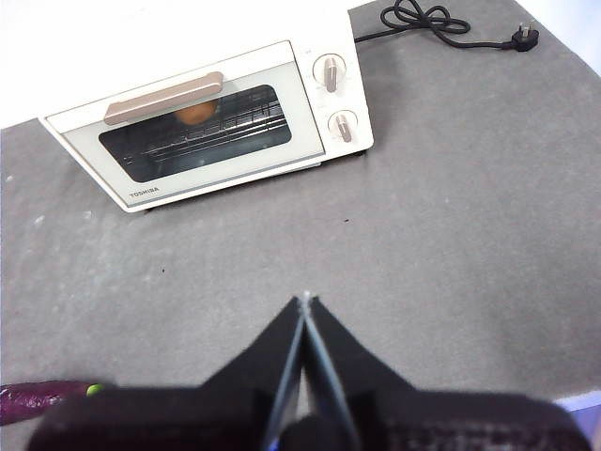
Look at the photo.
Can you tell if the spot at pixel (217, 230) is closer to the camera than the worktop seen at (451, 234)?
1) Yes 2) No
2
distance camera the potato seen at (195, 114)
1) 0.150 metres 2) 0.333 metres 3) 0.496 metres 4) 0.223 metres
3
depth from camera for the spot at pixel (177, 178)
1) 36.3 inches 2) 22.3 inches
2
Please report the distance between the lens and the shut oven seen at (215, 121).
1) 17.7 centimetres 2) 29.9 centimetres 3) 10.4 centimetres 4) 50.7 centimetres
4
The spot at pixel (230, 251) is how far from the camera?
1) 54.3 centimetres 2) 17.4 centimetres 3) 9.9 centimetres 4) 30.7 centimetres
1
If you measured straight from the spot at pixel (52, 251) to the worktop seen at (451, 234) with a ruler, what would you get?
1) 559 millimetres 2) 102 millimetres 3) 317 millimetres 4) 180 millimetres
1
